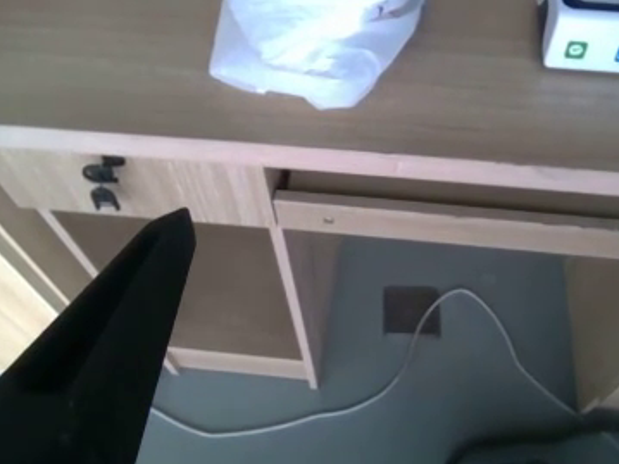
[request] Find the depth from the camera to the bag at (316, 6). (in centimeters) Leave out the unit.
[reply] 42.8
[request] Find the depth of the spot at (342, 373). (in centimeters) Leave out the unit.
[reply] 107.0
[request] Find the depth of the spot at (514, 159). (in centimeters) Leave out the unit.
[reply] 44.9
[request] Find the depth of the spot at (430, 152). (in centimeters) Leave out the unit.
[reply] 45.9
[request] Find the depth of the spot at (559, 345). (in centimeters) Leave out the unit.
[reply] 105.9
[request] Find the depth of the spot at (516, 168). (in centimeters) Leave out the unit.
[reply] 44.9
